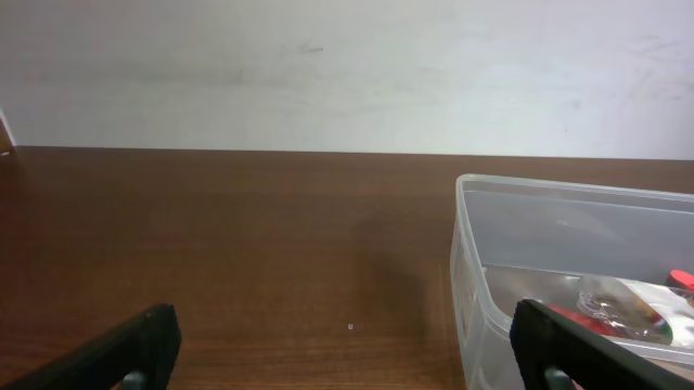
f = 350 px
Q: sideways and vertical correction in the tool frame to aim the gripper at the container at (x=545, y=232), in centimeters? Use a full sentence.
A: The in-plane displacement from the gripper axis to the container at (x=545, y=232) amounts to 19.5cm right and 11.2cm down.
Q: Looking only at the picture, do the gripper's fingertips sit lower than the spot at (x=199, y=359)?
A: No.
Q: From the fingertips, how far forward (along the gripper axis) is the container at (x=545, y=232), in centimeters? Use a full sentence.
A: Along the tool axis, the container at (x=545, y=232) sits beyond the tool tip by 22.4cm.
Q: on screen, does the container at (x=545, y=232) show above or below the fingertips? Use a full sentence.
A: In the photo, the container at (x=545, y=232) is above the fingertips.
